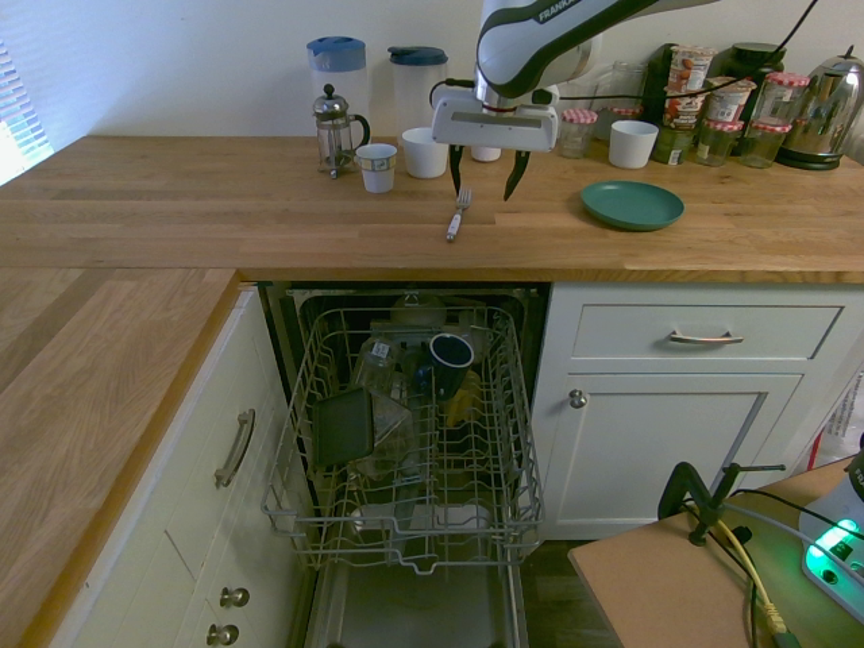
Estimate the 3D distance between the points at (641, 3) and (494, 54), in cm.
17.1
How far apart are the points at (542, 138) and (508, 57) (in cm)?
23.5
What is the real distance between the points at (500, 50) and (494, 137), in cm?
22.0
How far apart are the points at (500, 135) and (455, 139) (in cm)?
7.1
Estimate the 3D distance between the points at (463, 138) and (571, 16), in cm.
30.0
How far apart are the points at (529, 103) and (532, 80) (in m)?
0.158
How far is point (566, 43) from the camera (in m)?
0.591
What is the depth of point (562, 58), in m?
0.661
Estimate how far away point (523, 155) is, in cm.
87.9
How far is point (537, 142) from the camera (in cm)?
85.5
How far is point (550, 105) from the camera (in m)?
0.802
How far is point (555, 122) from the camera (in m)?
0.827
